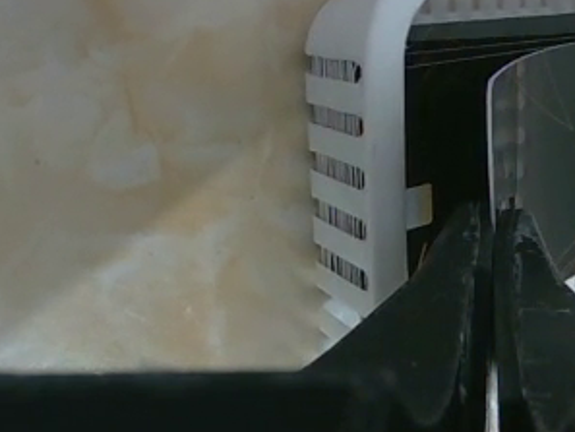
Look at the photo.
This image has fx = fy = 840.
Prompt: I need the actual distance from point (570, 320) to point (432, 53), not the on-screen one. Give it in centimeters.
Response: Around 7.8 centimetres, point to point.

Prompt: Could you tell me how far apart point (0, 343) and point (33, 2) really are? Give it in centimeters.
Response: That's roughly 5.8 centimetres.

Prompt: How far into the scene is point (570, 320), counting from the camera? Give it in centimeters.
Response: Looks like 8.9 centimetres.

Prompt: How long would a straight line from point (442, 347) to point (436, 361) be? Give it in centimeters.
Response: It comes to 0.4 centimetres.

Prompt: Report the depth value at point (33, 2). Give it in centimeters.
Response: Approximately 14.7 centimetres.

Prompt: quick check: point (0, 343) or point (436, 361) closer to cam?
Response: The closer one is point (436, 361).

